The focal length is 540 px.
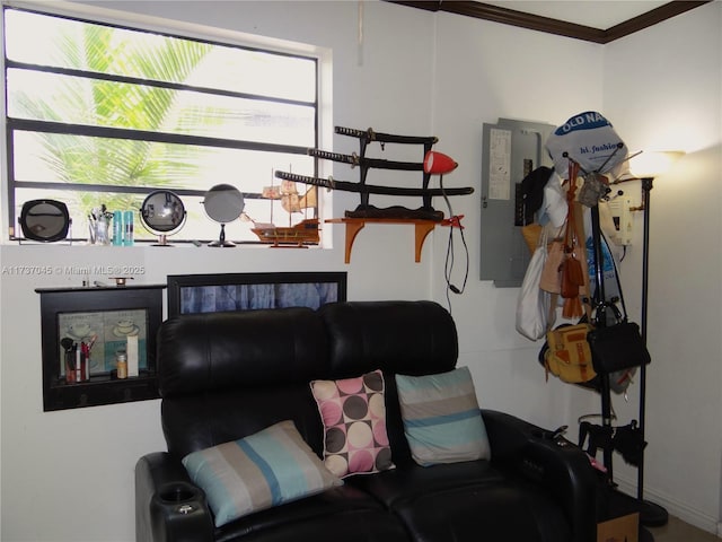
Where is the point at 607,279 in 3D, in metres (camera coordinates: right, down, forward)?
(1.48, 0.05, 3.23)

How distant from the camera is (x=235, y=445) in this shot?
2031mm

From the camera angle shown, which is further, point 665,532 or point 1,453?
point 665,532

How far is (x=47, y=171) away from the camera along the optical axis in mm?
2539

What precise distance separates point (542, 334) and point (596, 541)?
1312 mm

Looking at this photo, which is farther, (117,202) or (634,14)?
(634,14)

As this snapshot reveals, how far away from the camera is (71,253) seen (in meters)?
2.36

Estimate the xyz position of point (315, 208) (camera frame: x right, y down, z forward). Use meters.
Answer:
(-0.26, -0.36, 3.11)

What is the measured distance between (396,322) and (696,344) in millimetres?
1757

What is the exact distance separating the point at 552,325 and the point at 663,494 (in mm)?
1168

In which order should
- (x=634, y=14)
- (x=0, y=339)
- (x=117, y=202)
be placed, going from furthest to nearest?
(x=634, y=14), (x=117, y=202), (x=0, y=339)

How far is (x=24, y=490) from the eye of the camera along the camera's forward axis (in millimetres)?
2295

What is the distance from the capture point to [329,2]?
9.50 feet

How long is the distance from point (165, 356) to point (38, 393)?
24.1 inches

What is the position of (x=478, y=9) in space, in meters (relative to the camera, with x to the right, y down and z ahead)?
(0.70, -1.55, 3.19)

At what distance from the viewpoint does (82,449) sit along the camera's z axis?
2398 millimetres

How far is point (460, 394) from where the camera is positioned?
2.53 metres

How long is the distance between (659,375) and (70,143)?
11.4 feet

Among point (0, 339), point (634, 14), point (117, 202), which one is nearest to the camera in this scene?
point (0, 339)

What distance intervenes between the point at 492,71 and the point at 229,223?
6.11 feet

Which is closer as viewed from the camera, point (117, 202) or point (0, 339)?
point (0, 339)

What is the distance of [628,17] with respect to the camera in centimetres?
337

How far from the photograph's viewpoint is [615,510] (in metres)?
2.56
